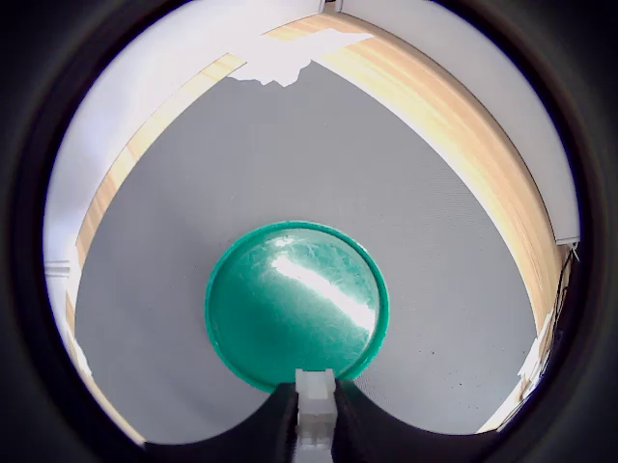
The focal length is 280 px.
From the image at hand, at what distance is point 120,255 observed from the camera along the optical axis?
12.6 cm

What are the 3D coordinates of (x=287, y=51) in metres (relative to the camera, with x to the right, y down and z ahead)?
(-0.018, -0.138, 0.148)

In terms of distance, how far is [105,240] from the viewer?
12.7 cm

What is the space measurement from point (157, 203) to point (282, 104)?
9.2 cm

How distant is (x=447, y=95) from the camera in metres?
0.15

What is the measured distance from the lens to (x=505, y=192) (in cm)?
14.1

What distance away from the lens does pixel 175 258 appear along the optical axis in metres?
0.13

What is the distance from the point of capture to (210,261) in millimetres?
128

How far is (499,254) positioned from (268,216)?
0.15m

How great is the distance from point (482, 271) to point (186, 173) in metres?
0.18

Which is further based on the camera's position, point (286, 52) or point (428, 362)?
point (286, 52)

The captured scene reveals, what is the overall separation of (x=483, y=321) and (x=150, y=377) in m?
0.22

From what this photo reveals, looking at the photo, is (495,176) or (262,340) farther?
(495,176)

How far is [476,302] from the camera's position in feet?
0.43

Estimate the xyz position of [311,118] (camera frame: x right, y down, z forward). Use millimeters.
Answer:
(0, -68, 140)

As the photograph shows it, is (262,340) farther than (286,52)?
No

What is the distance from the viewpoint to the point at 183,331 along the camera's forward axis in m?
0.12
